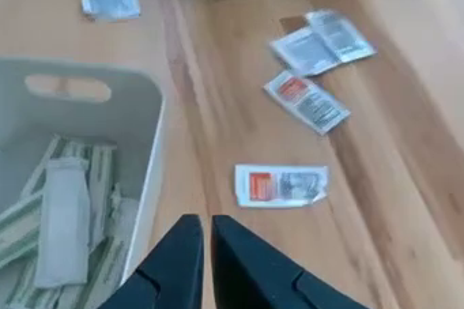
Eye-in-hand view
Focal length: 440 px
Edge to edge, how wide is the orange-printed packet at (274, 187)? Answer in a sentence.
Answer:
The orange-printed packet at (274, 187) is approximately 0.030 metres in width.
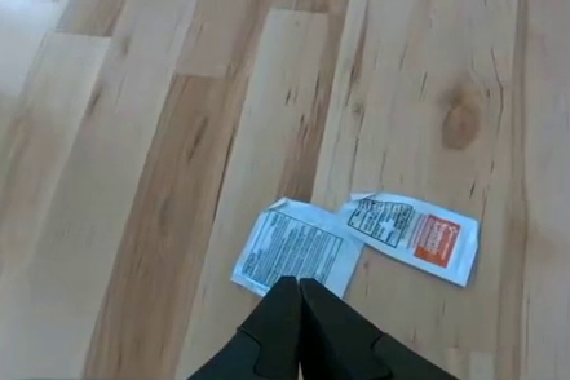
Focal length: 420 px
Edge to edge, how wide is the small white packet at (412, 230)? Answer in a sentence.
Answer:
The small white packet at (412, 230) is approximately 0.030 metres in width.
